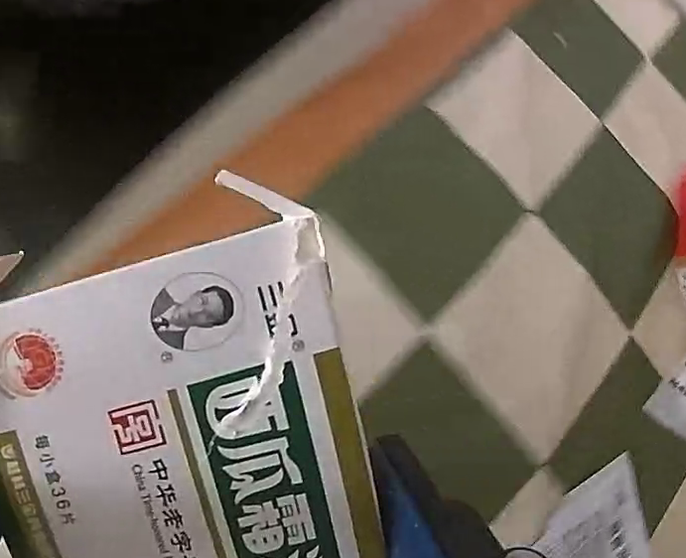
> Find the distance between the point at (681, 424) and the point at (281, 408). Report lengths in cm. No need to be exact. Leave out the unit.
24
> is the point at (568, 511) behind the point at (546, 72) depth-wise
Reply YES or NO.
NO
> Point to a torn box. It may not be in the frame, in which case answer "skip".
(173, 489)
